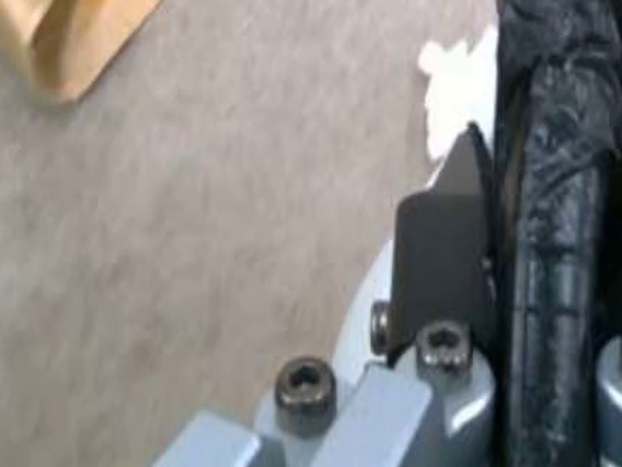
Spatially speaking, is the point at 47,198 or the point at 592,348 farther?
the point at 47,198

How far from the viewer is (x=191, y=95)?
0.521m

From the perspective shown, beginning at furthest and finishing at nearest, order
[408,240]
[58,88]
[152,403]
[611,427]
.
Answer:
[58,88] → [152,403] → [408,240] → [611,427]

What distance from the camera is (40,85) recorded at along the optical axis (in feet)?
1.558

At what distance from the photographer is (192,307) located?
46.8 centimetres

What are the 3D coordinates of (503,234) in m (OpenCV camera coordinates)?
(0.029, 0.000, 0.102)

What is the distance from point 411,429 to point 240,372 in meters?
0.381

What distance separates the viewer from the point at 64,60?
0.505 m

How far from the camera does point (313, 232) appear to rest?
0.493 m

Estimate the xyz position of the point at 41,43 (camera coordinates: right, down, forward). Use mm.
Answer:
(-168, -92, 477)

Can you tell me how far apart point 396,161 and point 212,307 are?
0.154 m

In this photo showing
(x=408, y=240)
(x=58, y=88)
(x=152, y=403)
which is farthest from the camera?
(x=58, y=88)

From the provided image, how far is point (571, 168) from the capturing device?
9.5 cm

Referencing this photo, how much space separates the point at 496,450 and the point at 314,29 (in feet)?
1.580

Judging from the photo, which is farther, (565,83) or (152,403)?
(152,403)

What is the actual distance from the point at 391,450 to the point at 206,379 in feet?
1.259

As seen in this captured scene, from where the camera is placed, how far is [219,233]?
19.19 inches

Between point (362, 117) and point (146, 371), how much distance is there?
0.202 meters

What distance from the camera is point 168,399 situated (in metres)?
0.446

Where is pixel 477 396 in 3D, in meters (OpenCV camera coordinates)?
(0.022, 0.016, 0.091)

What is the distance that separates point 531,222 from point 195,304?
389 mm

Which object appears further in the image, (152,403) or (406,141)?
(406,141)

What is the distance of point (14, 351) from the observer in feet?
1.480
